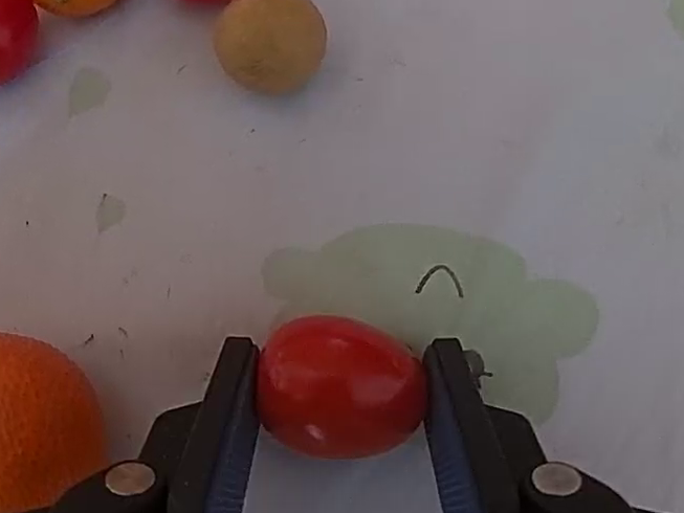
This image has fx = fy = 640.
So how far away from us is the small tan round fruit seen at (268, 32) in this picture? A rough figure will do. Write numbers in words. -> five inches
To pick up the small tan round fruit seen at (268, 32), how wide is it across? A rough figure will do. Write numbers in words. -> one inch
